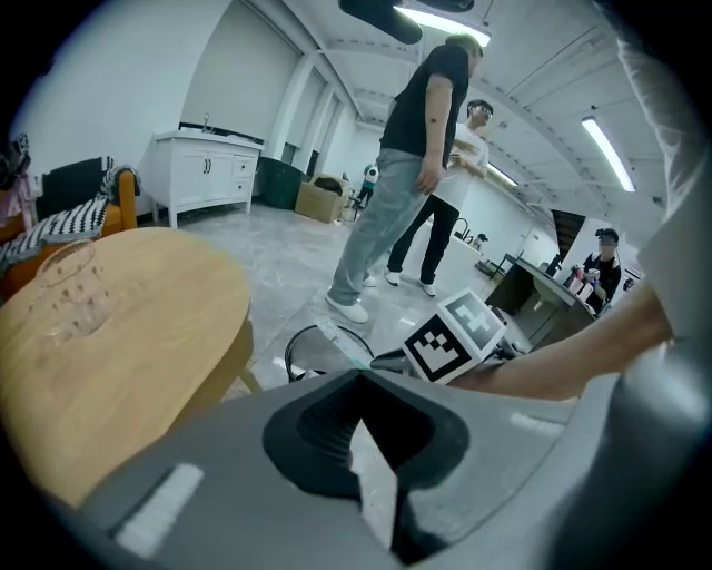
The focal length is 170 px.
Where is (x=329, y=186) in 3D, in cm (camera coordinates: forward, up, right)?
(216.9, 146.4, -38.6)

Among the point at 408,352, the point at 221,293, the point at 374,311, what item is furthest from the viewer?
the point at 374,311

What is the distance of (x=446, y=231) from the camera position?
131.5 cm

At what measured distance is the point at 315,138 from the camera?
2683mm

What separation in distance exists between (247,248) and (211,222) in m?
0.69

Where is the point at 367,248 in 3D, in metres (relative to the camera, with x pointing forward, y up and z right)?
(0.767, 0.187, 0.050)

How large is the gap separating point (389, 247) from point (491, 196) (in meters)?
5.33

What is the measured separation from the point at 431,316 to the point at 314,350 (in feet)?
2.15

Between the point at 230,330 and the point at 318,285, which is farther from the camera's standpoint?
the point at 318,285

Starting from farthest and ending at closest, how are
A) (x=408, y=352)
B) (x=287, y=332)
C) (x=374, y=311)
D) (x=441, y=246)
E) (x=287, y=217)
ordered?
1. (x=287, y=217)
2. (x=441, y=246)
3. (x=374, y=311)
4. (x=287, y=332)
5. (x=408, y=352)

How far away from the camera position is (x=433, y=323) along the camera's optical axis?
0.496 feet

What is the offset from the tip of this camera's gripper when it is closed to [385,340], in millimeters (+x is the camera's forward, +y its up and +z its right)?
(802, -231, 151)

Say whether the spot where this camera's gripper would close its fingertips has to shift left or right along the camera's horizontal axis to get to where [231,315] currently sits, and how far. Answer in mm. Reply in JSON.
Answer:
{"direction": "left", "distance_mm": 174}

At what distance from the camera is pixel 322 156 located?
3.41 metres

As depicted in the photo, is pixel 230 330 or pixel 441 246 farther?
pixel 441 246

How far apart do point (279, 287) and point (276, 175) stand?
1.89 m

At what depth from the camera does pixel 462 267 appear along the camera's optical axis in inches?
68.88

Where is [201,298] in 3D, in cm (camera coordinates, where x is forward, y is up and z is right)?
(18.8, -1.4, -21.9)

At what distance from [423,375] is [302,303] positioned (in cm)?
84.1

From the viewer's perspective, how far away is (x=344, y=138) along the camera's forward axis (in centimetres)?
358.6

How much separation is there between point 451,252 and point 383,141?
146.9 centimetres

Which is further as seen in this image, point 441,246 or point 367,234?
point 441,246

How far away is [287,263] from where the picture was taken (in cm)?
117.6

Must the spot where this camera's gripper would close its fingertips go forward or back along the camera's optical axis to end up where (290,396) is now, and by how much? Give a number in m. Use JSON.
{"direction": "back", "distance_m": 0.036}

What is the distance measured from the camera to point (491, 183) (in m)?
3.54

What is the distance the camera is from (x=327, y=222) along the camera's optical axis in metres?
2.36

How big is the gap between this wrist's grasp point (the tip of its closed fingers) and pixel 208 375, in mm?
161
